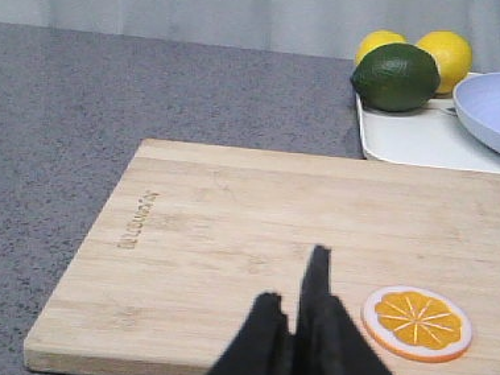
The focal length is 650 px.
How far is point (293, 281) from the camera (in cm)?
37.2
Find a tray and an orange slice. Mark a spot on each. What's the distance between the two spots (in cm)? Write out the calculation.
Tray: at (428, 136), depth: about 61.8 cm
Orange slice: at (410, 321), depth: about 34.5 cm
Difference in the image plane: about 13.7 cm
Depth difference = 61.8 - 34.5 = 27.3 cm
Distance = sqrt(difference in the image plane^2 + depth difference^2) = sqrt(13.7^2 + 27.3^2) = 30.5 cm
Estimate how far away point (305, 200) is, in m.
0.455
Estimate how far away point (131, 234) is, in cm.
39.9
